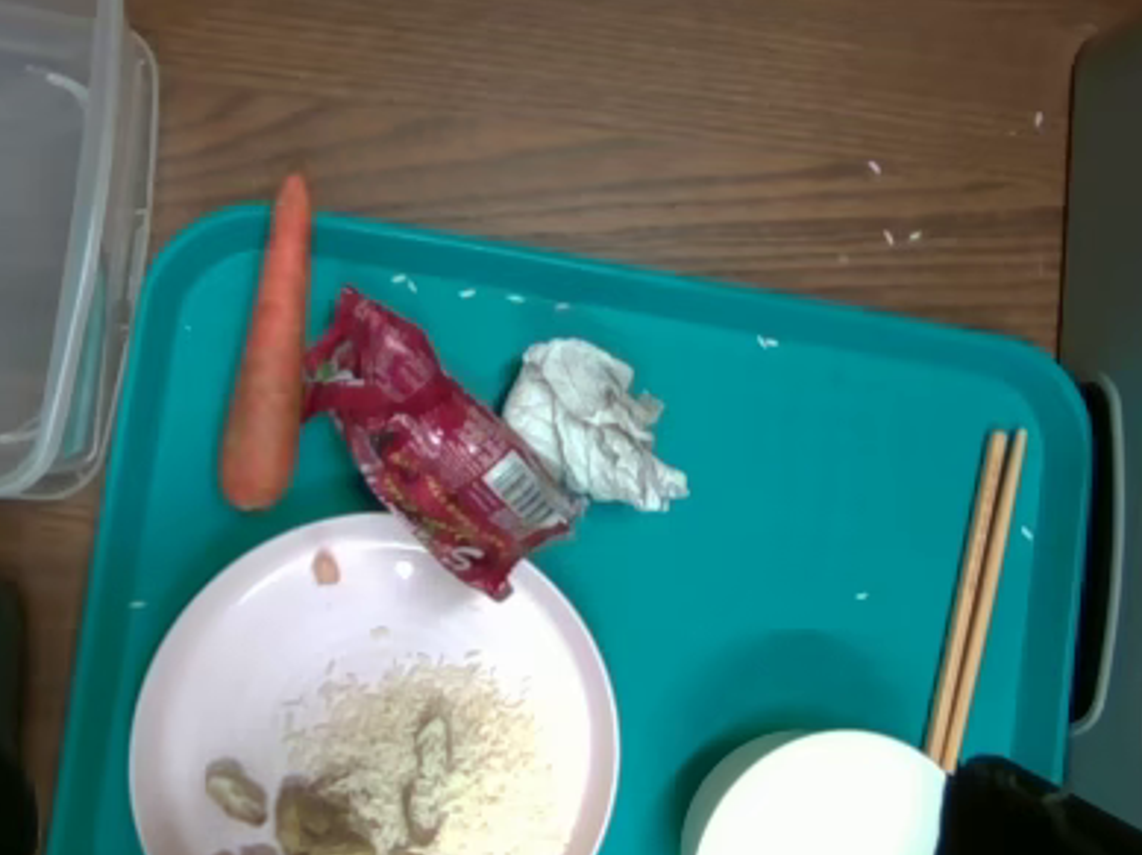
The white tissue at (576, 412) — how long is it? about 7.7 centimeters
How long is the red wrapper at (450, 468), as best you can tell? about 11.5 centimeters
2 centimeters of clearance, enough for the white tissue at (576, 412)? no
